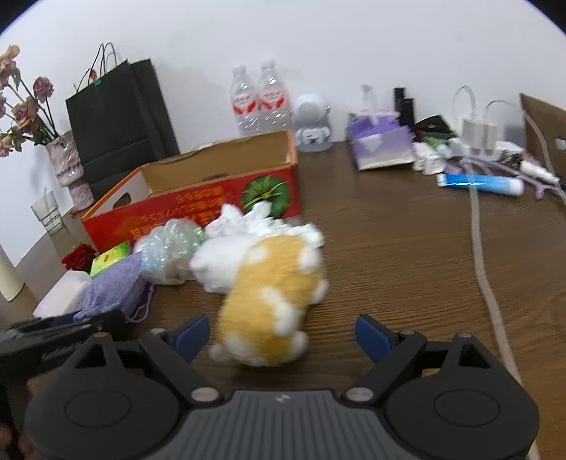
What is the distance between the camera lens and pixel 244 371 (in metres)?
0.177

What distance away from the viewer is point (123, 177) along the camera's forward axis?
55.0 cm

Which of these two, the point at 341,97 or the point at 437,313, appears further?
the point at 341,97

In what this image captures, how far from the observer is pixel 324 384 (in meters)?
0.159

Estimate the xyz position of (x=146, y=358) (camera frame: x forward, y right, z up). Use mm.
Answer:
(77, -47, -36)

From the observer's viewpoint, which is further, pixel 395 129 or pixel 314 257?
pixel 395 129

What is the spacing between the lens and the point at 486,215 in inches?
10.68

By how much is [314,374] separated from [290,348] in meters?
0.031

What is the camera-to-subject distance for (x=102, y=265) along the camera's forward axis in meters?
0.293

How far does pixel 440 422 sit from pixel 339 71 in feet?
2.150

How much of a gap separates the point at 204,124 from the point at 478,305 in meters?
0.666

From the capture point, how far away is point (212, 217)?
12.66 inches

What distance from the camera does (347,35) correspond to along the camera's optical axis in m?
0.433

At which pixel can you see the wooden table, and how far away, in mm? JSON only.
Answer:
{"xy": [407, 265], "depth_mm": 232}

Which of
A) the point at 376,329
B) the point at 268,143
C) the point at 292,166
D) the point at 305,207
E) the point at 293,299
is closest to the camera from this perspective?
the point at 376,329

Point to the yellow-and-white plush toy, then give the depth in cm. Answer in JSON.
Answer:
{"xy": [272, 301], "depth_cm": 16.0}

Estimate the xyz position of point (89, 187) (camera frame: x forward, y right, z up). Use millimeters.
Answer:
(599, -570, 198)

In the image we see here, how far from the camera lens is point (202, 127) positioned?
0.594 meters

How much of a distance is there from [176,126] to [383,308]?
0.651 meters
